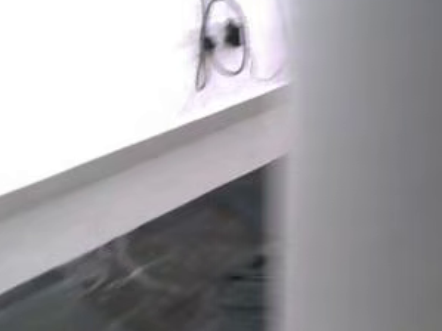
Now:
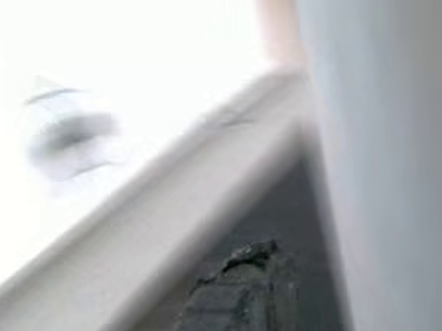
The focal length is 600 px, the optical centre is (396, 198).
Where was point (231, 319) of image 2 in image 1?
on the gripper
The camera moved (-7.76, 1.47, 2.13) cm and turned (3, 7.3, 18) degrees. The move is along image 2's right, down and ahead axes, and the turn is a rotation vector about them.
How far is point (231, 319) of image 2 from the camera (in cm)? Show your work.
Match in image 1: it moves with the camera, so can't triangulate
Depth by eye ≈ 7.6 cm
